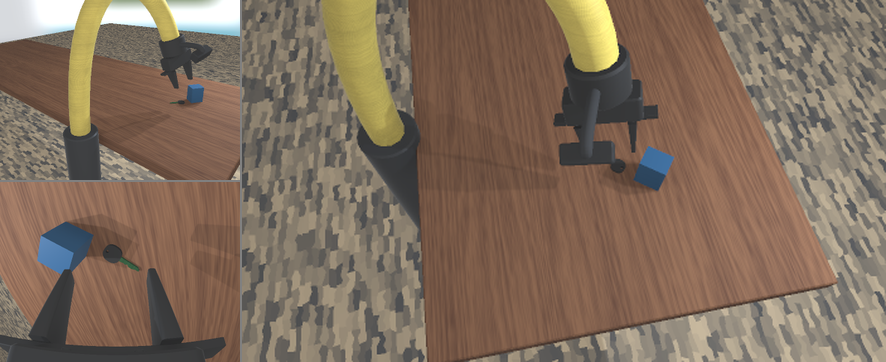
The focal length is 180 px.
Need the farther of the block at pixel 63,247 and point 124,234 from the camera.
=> That's point 124,234.
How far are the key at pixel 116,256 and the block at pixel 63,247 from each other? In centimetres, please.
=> roughly 6.8 centimetres
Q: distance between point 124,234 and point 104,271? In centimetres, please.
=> Just about 5.9 centimetres.
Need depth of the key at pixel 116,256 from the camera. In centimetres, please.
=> Looks like 20.8 centimetres.
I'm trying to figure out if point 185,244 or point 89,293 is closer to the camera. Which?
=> That would be point 185,244.
